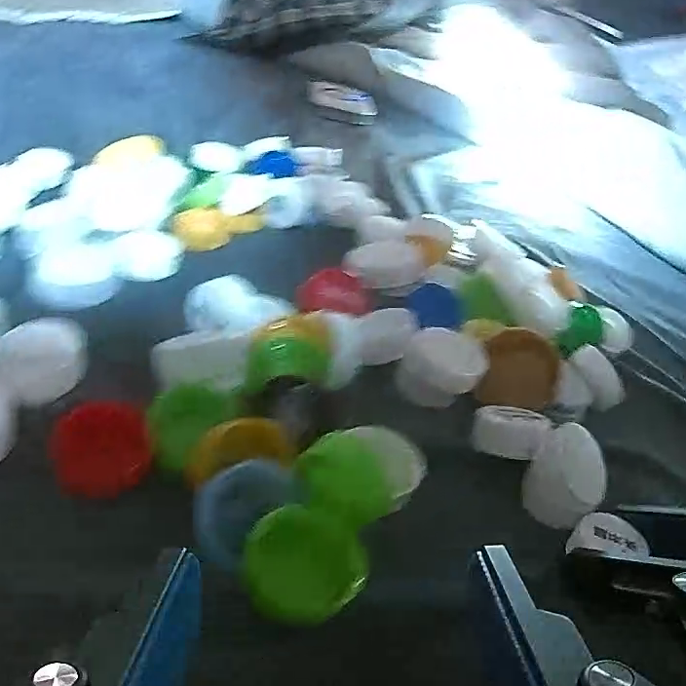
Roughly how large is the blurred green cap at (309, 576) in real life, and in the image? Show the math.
Real size ≈ 3.1 cm
Opposite edges: (278, 509), (329, 619)
Size in the image = sqrt((329 - 278)^2 + (619 - 509)^2) = 121 px
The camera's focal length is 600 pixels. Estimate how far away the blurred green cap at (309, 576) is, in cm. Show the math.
Distance = focal length * real size / size in the image = 600 * 3.1 / 121 = 15.4 cm
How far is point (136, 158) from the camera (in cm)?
31.2
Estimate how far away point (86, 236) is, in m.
0.249
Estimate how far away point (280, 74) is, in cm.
61.2
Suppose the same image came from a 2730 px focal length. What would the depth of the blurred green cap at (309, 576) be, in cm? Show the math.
Distance = focal length * real size / size in the image = 2730 * 3.1 / 121 = 69.9 cm
